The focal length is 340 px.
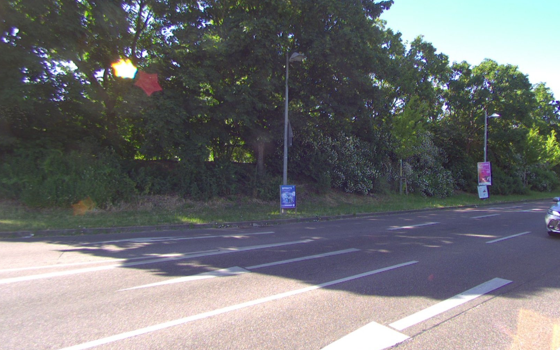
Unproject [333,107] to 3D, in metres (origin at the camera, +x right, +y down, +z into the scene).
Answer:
(2.35, -2.85, 15.06)

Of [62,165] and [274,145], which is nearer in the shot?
[62,165]

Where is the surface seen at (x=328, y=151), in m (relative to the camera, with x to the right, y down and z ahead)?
(2.89, -1.36, 20.36)

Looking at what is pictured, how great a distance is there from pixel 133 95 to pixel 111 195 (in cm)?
355

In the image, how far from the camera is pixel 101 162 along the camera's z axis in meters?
13.4

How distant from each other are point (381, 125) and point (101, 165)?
18.9 meters

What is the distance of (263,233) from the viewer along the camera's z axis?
31.5 ft

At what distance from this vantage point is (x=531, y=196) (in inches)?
1140

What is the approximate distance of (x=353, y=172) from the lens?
20.0m

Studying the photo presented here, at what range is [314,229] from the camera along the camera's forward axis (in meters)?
10.5

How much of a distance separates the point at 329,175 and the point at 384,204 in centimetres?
328

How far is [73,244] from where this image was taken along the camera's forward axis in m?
8.00

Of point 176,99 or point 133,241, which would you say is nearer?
point 133,241

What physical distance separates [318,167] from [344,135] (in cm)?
399

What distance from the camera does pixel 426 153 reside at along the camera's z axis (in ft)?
85.7

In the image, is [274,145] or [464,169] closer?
[274,145]

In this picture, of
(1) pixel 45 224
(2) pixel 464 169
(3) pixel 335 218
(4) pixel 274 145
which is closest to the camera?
(1) pixel 45 224

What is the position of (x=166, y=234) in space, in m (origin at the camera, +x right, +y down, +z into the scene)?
(-3.05, 1.55, 9.39)

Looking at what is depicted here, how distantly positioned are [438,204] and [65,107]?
19.0 metres

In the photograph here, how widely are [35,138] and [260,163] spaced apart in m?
9.75

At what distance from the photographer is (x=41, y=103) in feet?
47.6

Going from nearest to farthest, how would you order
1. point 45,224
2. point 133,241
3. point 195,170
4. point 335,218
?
1. point 133,241
2. point 45,224
3. point 335,218
4. point 195,170

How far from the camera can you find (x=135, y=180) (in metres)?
13.8
